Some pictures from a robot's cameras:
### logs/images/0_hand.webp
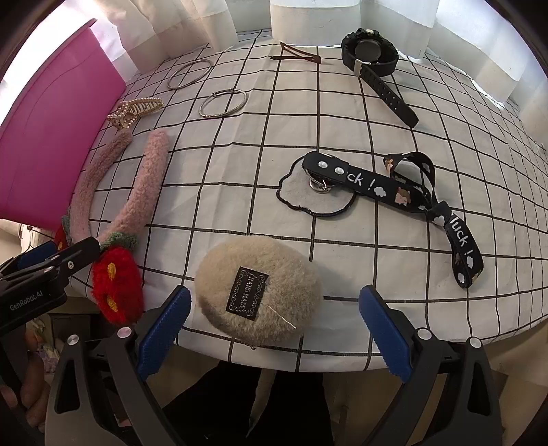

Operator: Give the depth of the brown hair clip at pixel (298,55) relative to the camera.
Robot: Around 19.7 centimetres.
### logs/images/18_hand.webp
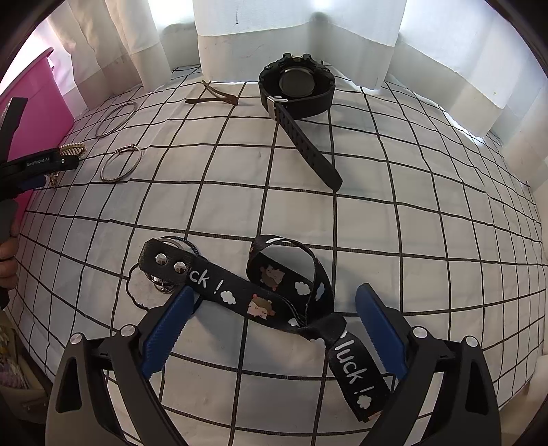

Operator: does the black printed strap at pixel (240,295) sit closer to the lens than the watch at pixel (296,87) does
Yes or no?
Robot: Yes
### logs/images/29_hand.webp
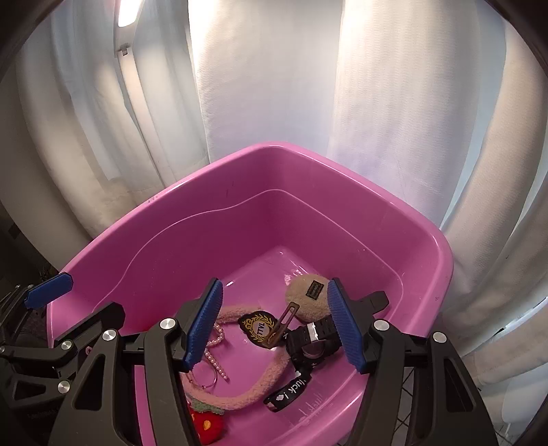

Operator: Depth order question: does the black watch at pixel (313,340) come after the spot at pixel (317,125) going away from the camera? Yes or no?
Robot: No
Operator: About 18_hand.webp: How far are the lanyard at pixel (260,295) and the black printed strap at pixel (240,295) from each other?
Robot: The distance is about 1.1 centimetres.
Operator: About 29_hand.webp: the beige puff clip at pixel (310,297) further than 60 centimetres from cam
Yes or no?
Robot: No
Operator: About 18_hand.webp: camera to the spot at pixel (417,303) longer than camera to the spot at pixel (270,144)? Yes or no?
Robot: No
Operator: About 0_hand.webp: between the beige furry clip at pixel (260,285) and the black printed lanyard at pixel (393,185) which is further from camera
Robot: That's the black printed lanyard.
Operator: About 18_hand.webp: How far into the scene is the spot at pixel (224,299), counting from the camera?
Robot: It's roughly 10.5 centimetres from the lens.
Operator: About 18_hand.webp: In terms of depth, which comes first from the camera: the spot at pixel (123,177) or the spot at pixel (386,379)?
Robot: The spot at pixel (386,379), by the look of it.
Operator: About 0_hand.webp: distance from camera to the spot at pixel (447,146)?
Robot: Approximately 14.6 centimetres.
